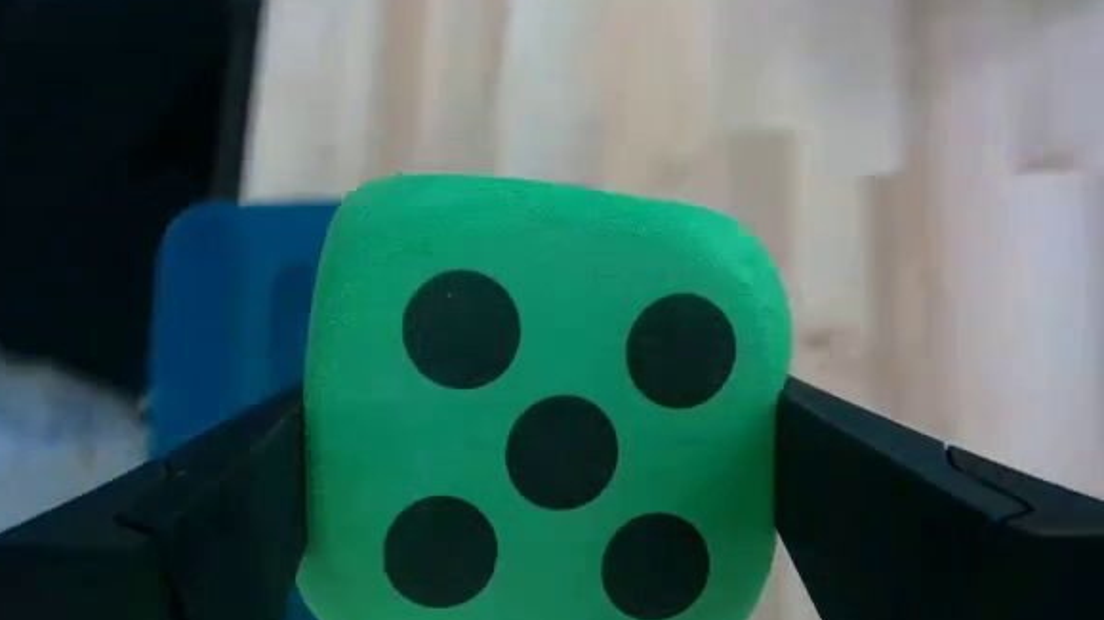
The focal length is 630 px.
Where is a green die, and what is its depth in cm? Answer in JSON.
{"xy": [552, 334], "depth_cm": 9.0}
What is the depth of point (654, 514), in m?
0.092
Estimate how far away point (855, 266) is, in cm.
26.2
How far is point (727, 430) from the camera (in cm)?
9.2
